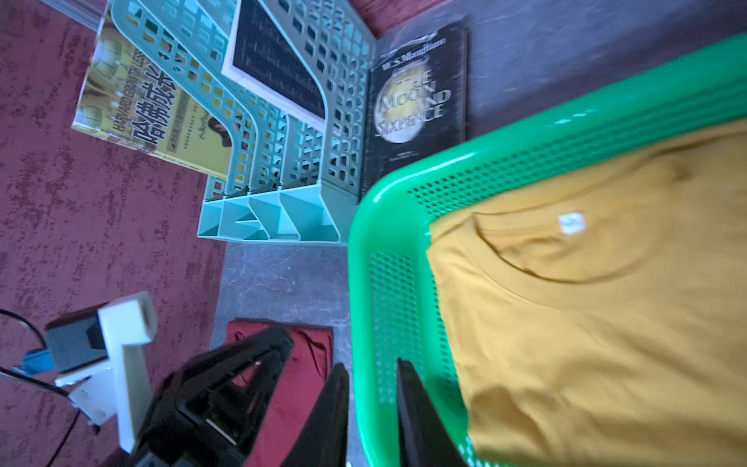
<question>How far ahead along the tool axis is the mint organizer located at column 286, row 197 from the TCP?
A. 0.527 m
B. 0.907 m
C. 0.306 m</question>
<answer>C</answer>
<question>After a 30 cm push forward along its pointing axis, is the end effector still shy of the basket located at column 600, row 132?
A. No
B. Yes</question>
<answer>A</answer>
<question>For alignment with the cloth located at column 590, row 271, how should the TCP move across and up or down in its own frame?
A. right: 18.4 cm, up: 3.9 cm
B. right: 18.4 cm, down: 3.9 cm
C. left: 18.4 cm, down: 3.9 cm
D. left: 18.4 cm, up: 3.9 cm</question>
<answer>B</answer>
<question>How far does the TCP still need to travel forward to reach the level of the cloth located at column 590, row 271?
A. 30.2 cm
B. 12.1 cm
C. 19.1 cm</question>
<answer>B</answer>
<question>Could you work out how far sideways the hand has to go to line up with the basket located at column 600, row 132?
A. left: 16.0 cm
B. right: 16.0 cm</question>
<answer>B</answer>
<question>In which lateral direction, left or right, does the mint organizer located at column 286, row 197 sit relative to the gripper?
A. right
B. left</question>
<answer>B</answer>
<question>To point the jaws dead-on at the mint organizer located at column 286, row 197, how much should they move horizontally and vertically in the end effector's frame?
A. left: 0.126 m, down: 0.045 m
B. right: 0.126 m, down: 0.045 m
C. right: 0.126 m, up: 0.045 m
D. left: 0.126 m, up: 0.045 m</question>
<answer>A</answer>
